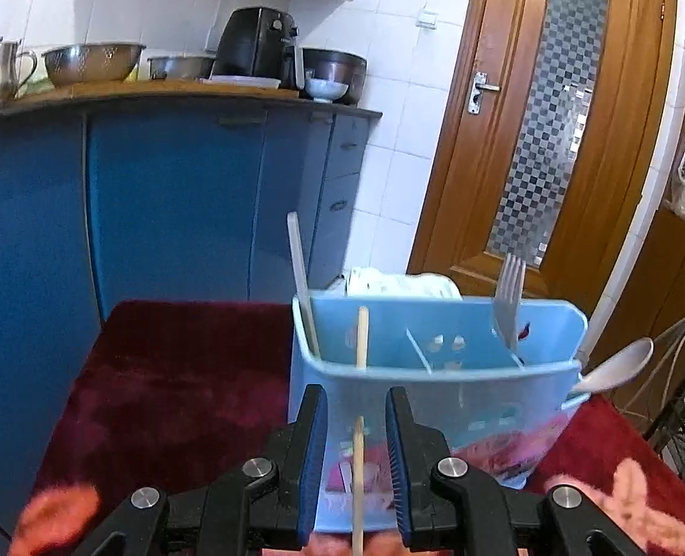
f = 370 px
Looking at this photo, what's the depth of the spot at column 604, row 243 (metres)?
1.27

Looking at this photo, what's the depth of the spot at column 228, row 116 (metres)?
0.68

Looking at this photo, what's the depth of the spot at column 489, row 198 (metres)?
1.42

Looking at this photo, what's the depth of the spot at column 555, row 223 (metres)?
1.35

